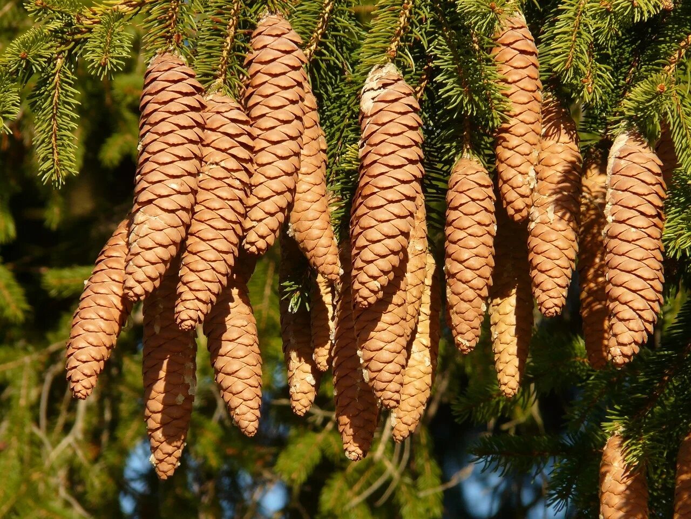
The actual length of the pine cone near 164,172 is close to 4.9 inches.
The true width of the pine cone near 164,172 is 1.2 inches.
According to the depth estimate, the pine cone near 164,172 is 22.2 inches from the camera.
